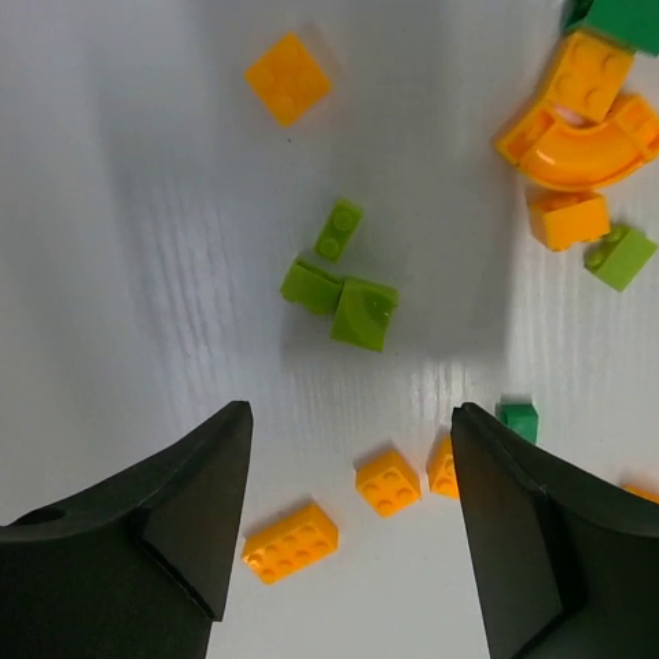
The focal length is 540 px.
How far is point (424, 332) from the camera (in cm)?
16.4
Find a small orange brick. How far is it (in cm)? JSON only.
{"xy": [387, 479], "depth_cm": 17.6}
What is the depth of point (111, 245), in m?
0.157
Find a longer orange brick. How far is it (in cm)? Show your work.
Position in the image: (288, 540)
Endpoints: (250, 566), (331, 521)
Apparent size = √((331 − 250)² + (566 − 521)²) = 93 px
Actual size ≈ 3.3 cm
Depth = focal length × actual size / apparent size = 540 × 3.3 / 93 = 19.2 cm
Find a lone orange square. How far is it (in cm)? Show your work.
Position in the image: (288, 77)
Endpoints: (262, 101), (314, 59)
Apparent size = √((314 − 262)² + (101 − 59)²) = 67 px
Actual size ≈ 1.6 cm
Depth = focal length × actual size / apparent size = 540 × 1.6 / 67 = 12.9 cm
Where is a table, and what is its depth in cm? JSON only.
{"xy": [74, 206], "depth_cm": 15.3}
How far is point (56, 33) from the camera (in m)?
0.137
